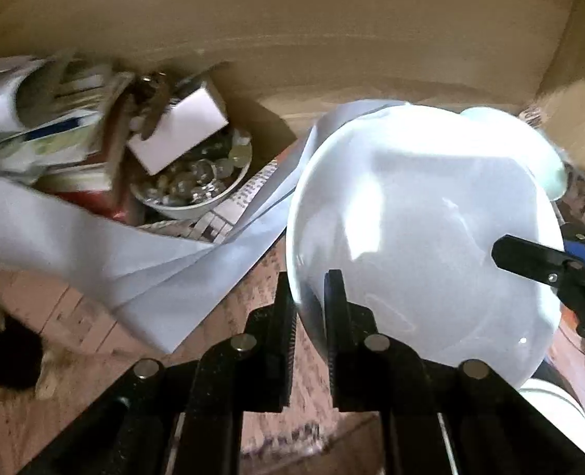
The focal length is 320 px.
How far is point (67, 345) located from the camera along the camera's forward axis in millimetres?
181

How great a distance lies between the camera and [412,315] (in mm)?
155

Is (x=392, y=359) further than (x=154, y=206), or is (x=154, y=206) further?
(x=154, y=206)

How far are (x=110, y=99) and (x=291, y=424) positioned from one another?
241 millimetres

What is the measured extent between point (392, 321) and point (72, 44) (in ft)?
1.02

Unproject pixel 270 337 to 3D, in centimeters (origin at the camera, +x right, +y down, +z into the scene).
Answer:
(-0.7, 2.8, 8.8)

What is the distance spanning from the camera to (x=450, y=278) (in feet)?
0.53

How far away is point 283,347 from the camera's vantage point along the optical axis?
0.274 ft

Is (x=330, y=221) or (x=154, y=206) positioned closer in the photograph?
(x=330, y=221)

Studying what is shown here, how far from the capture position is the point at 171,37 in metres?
0.21

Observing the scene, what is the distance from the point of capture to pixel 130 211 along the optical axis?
0.744ft

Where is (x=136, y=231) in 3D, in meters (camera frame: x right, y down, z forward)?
(-0.121, -0.002, 0.226)

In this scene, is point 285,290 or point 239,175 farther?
point 239,175

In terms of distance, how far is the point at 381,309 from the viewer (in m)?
0.15

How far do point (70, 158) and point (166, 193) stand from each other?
91 millimetres

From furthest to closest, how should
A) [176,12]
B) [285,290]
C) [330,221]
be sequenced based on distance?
[176,12] > [330,221] > [285,290]

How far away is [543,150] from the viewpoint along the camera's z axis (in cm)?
28.1

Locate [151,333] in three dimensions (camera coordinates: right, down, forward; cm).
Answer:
(-9.8, 6.9, 20.0)

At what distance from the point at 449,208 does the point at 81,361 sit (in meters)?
0.27

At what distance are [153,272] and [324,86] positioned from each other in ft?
0.75

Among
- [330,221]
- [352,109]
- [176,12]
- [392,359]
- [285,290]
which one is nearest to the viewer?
[392,359]

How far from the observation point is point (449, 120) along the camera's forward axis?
15.5 centimetres

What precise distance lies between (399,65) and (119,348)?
1.154ft
